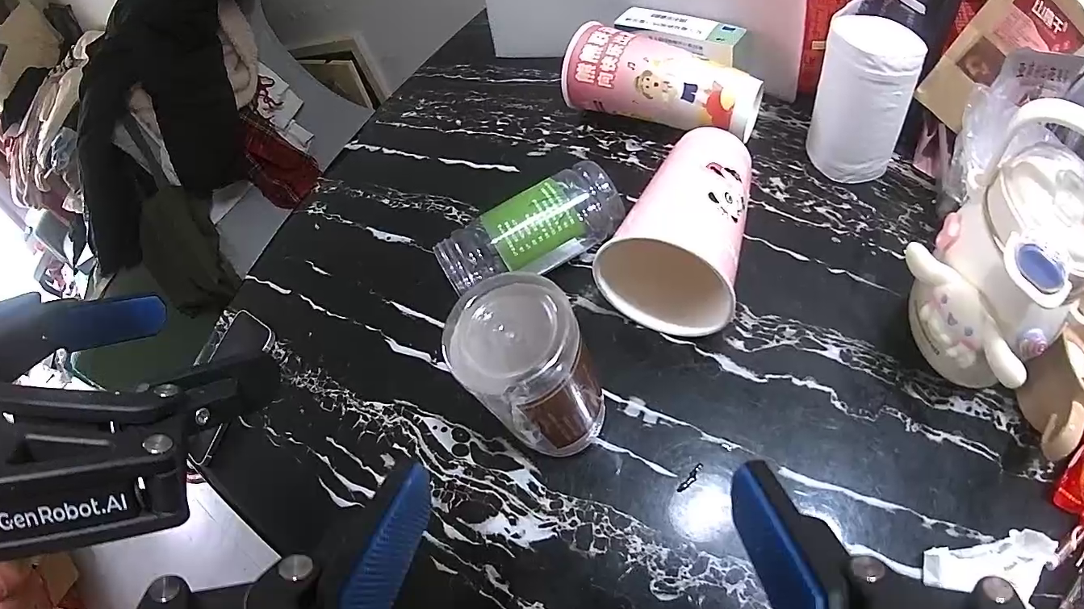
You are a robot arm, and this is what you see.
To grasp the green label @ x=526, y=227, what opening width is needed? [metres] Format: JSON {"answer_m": 0.06}
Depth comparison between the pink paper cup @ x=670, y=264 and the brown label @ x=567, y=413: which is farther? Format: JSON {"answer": "pink paper cup"}
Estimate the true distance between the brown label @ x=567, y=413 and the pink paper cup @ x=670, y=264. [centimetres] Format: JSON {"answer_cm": 13}
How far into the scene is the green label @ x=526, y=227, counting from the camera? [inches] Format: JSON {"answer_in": 13}
